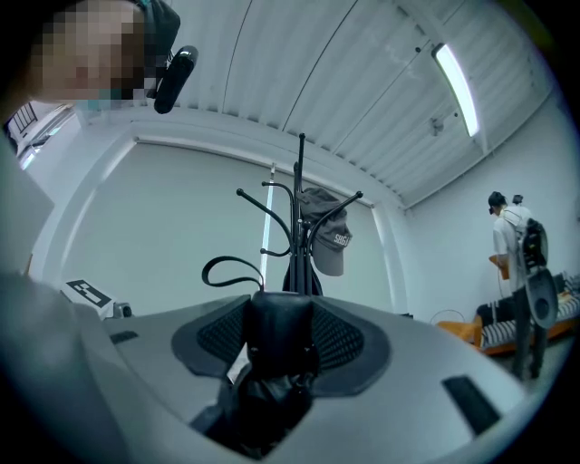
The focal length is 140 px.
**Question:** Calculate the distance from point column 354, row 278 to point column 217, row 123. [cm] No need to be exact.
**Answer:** 225

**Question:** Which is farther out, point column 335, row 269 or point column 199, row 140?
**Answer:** point column 199, row 140

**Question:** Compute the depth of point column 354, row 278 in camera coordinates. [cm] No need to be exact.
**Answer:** 137

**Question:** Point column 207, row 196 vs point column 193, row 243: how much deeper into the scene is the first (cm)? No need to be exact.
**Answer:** 19

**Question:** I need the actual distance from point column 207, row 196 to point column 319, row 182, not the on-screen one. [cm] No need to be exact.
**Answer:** 132

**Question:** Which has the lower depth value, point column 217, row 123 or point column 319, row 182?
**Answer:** point column 217, row 123

